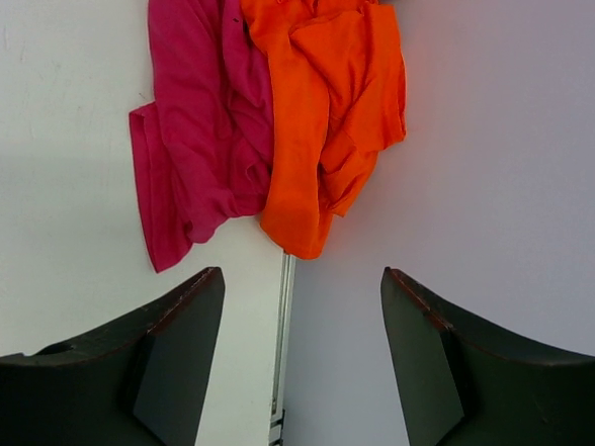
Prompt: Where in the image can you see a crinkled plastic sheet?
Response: This photo doesn't show any crinkled plastic sheet.

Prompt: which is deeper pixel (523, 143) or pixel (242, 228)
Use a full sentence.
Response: Of pixel (523, 143) and pixel (242, 228), the one with the larger depth is pixel (242, 228).

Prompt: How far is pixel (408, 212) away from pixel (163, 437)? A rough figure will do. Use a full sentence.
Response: The estimated distance from pixel (163, 437) to pixel (408, 212) is 39 centimeters.

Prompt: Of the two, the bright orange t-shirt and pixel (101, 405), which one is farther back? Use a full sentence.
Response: Of the bright orange t-shirt and pixel (101, 405), the camera is farther from the bright orange t-shirt.

